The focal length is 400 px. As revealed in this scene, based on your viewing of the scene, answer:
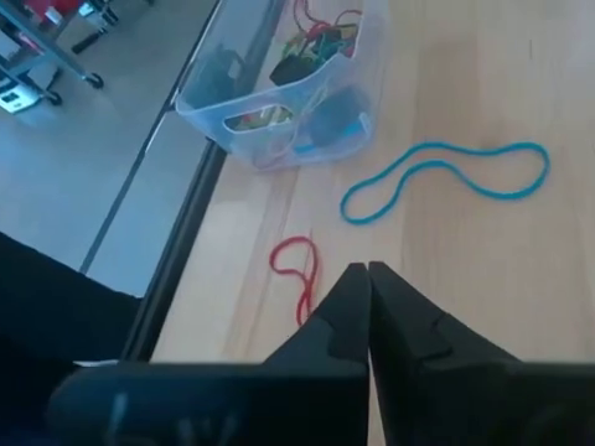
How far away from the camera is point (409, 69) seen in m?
0.324

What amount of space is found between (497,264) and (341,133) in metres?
0.148

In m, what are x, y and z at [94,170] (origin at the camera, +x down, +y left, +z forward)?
(-0.313, 1.198, 2.480)

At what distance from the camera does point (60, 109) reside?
132.03 inches

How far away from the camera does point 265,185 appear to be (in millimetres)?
338

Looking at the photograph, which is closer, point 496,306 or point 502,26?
point 496,306

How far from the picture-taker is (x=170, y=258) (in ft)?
1.134

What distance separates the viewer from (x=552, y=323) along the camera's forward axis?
0.179 m

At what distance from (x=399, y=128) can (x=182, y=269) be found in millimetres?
207

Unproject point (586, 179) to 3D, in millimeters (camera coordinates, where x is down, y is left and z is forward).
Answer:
(-24, -157, 205)

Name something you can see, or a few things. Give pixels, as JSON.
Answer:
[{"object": "red band", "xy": [295, 266]}]

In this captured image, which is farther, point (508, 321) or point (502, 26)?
point (502, 26)

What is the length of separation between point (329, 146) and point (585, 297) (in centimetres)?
19.5

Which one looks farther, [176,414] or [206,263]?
[206,263]

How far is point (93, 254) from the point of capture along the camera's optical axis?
1.999 m

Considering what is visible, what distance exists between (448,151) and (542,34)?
0.116 m

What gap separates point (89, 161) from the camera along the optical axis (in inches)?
101.55

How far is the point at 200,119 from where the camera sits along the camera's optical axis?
29.8 cm
